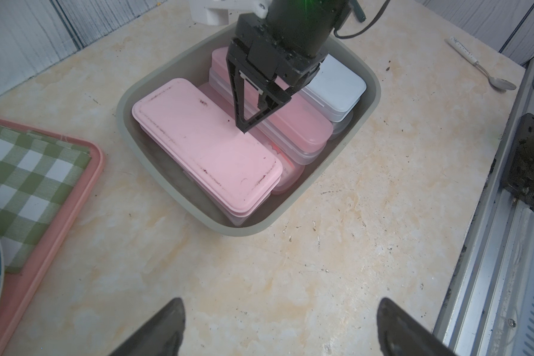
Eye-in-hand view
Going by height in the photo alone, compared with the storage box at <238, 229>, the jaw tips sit lower.
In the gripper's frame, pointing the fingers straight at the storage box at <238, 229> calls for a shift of 3.9 centimetres to the left and 5.3 centimetres down.
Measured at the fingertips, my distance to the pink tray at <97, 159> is 32.7 centimetres.
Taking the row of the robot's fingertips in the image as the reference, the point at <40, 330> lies below it.
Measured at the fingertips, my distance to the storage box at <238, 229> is 13.6 centimetres.
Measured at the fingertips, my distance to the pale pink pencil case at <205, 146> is 20.8 centimetres.
